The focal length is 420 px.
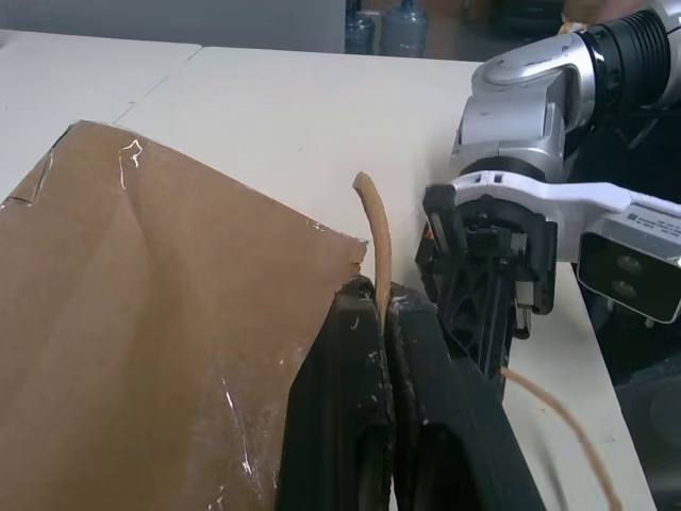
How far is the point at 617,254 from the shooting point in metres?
0.16

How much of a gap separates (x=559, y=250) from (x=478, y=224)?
0.124 feet

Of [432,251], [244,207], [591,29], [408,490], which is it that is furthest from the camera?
[591,29]

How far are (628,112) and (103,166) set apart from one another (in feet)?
0.92

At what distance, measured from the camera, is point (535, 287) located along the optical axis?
168 millimetres

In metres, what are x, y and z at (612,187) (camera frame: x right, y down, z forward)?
(0.107, -0.028, 0.166)

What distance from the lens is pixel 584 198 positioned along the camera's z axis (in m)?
0.16

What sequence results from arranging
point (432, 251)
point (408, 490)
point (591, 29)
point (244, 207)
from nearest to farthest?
point (408, 490)
point (244, 207)
point (432, 251)
point (591, 29)

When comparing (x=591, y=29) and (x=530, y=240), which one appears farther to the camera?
(x=591, y=29)

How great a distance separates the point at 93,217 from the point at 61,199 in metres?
0.01

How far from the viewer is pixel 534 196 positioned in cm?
17.2

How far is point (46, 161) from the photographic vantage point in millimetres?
129

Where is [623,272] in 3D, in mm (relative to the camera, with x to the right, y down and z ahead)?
(107, 5, 160)

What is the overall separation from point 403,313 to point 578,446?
16.5 centimetres

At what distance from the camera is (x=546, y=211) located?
173 millimetres

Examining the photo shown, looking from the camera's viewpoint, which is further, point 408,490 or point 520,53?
point 520,53

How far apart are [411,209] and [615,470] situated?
19.1 centimetres

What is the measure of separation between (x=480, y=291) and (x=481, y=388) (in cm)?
10.3

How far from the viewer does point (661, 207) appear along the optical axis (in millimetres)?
155

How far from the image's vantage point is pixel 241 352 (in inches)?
4.73

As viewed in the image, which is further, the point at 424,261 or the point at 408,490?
the point at 424,261

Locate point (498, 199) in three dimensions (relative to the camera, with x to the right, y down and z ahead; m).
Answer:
(0.068, -0.025, 0.183)

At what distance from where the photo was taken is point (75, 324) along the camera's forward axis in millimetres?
113
